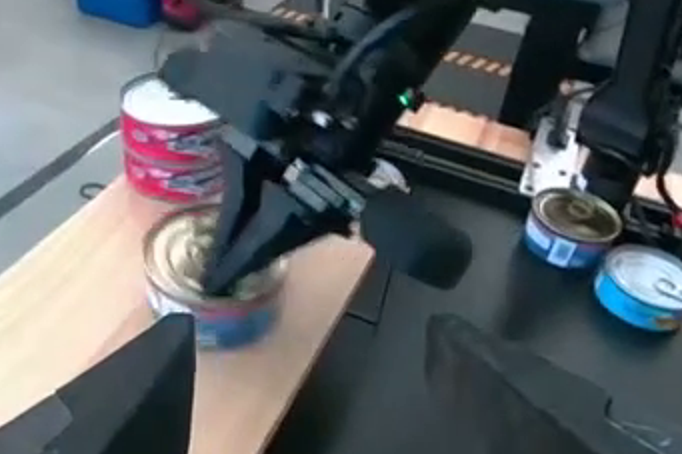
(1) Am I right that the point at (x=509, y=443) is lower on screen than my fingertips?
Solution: Yes.
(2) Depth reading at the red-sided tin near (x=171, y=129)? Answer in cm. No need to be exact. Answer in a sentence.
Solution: Its depth is about 43 cm.
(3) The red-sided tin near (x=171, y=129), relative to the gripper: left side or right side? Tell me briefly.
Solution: left
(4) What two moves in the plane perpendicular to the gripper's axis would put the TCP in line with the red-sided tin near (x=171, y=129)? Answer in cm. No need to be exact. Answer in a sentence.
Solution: It's 7 cm to the left and 3 cm down.
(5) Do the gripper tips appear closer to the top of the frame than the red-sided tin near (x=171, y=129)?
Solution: No.
